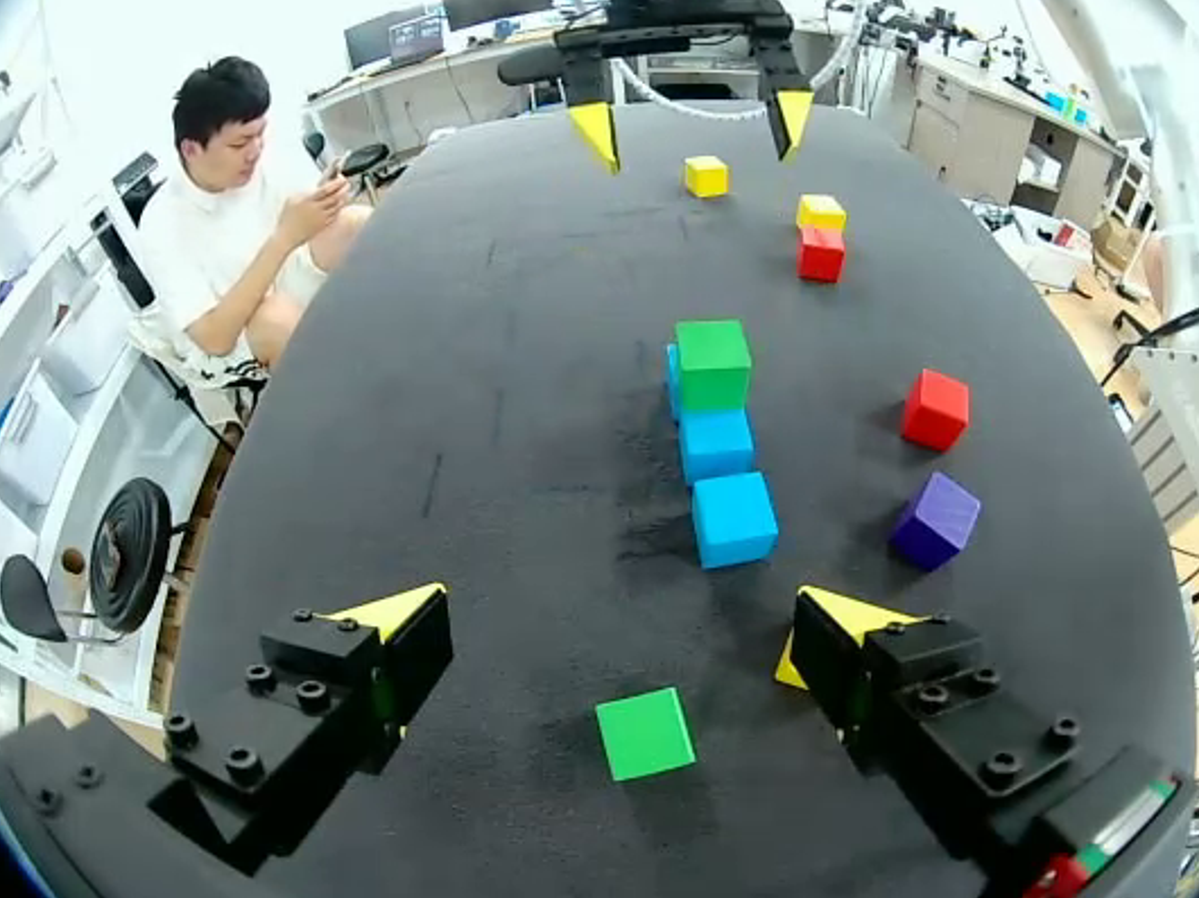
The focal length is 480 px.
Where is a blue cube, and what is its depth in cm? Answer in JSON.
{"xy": [736, 523], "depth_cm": 18.9}
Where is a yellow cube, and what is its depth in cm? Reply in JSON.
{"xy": [704, 173], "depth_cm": 38.6}
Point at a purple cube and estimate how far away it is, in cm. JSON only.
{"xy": [937, 523], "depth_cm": 17.5}
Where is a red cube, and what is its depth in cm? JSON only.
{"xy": [937, 410], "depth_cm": 21.1}
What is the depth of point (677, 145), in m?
0.490
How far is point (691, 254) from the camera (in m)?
0.351
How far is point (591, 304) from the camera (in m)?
0.323
